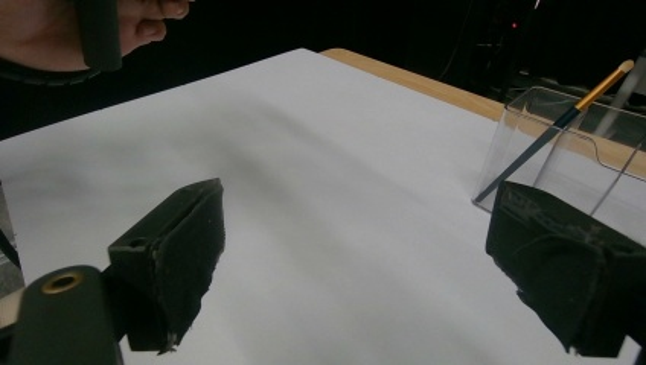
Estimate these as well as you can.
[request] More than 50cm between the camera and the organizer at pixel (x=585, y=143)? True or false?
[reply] false
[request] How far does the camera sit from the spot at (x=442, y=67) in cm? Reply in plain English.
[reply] Looking through the camera, the spot at (x=442, y=67) is about 149.8cm away.
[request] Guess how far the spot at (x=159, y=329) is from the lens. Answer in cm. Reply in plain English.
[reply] The spot at (x=159, y=329) has a depth from the camera of 6.5cm.
